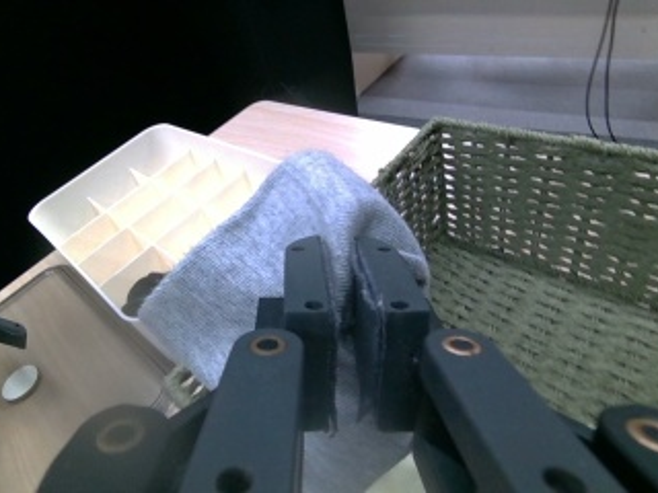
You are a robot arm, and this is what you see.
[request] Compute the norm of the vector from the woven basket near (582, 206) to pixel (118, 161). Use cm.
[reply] 49.7
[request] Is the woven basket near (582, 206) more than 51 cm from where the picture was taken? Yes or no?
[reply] no
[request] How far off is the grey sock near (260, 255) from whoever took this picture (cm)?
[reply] 12.1
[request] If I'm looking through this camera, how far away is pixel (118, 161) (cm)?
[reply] 54.0
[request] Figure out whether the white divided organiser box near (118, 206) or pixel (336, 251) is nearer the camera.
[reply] pixel (336, 251)
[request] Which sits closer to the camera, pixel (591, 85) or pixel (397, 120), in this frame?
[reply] pixel (591, 85)
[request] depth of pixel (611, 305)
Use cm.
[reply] 32.0
